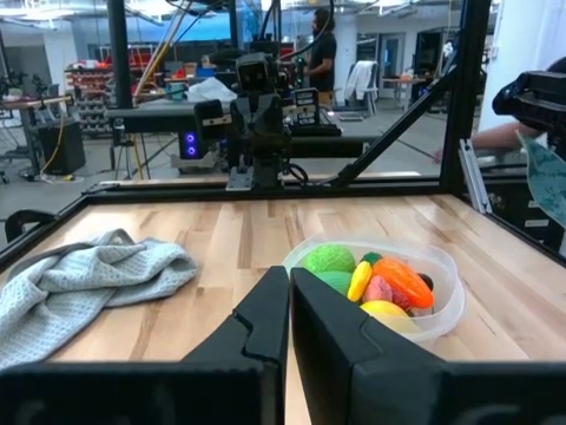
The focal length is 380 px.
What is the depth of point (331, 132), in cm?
91.7
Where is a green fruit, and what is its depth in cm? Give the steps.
Pixel: (329, 259)
Opposite edges: (304, 259), (354, 257)
Size in pixels = √((354 − 304)² + (259 − 257)²) = 50 px
Physical size ≈ 5.4 cm
Depth = focal length × physical size / size in pixels = 380 × 5.4 / 50 = 41.0 cm
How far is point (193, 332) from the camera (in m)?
0.375
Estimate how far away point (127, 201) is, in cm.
75.1
